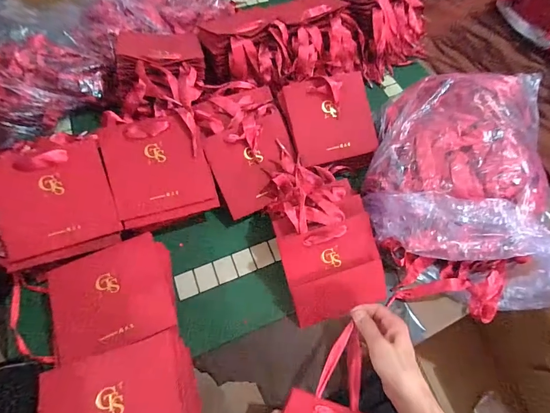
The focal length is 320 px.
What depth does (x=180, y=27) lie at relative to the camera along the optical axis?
685mm

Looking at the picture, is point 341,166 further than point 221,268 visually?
Yes

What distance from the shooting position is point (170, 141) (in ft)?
1.633

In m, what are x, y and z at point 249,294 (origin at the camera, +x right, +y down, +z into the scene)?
(-0.037, 0.133, 0.487)

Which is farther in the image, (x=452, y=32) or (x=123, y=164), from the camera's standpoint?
(x=452, y=32)

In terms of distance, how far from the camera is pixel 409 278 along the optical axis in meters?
0.474

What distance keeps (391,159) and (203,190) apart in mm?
295

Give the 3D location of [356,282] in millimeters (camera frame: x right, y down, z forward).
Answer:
(123, 112, 465)

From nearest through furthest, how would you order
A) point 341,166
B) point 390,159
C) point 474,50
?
point 390,159
point 341,166
point 474,50

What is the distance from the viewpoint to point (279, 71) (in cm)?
61.0

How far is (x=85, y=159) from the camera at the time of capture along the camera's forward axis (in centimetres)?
47.8

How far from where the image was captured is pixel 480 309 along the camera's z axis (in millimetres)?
440

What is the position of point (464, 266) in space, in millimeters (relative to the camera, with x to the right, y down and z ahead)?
(289, 91, 462)

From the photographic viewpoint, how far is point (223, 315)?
47.4 centimetres

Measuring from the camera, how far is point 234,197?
523mm

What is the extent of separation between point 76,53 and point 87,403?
0.568m

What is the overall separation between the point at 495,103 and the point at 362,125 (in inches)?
8.02

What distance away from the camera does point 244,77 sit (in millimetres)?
602

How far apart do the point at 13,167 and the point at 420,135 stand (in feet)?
1.860

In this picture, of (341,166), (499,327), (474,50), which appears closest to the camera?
(341,166)

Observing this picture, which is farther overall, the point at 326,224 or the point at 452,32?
the point at 452,32

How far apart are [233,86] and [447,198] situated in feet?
1.299

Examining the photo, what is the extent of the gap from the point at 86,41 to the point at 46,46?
0.064 meters
